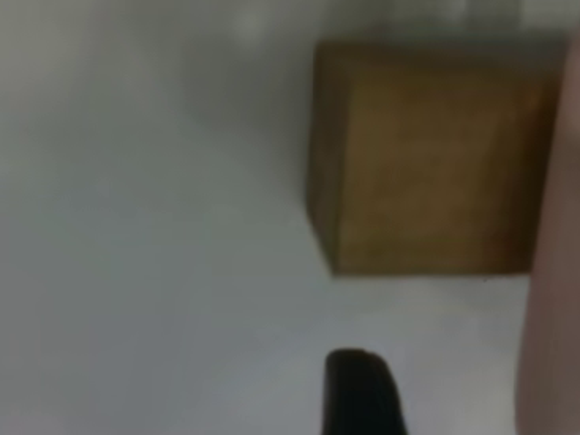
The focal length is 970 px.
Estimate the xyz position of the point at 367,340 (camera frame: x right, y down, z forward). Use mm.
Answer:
(15, 25, 196)

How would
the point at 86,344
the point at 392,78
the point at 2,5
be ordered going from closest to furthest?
the point at 392,78 < the point at 2,5 < the point at 86,344

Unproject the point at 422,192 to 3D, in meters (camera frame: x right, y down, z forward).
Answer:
(0.020, -0.004, 0.148)

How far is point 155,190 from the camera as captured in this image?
180mm

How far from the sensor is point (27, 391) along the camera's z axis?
0.19m

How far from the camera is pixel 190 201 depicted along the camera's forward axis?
0.18 m

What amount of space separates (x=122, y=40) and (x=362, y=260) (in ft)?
0.20

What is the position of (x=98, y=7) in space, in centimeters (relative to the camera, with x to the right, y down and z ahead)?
(-3.4, -3.7, 16.8)

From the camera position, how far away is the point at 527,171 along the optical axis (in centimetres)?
14.6

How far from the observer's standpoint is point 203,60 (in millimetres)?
173

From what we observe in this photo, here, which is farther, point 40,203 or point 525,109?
point 40,203

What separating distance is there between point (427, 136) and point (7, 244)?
3.27 inches

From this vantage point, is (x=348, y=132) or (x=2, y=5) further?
(x=2, y=5)

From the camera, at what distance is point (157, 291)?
187 millimetres

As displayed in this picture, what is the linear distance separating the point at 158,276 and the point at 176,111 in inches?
1.29

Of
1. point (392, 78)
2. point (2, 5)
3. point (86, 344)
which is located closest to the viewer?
point (392, 78)

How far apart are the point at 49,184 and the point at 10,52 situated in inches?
0.99

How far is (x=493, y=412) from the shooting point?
205 millimetres

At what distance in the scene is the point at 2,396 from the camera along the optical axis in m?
0.19

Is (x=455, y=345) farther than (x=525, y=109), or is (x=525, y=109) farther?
(x=455, y=345)

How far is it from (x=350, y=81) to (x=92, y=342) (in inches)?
3.17

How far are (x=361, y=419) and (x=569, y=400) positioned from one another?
4.4 cm

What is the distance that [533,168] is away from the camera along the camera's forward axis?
0.478 ft
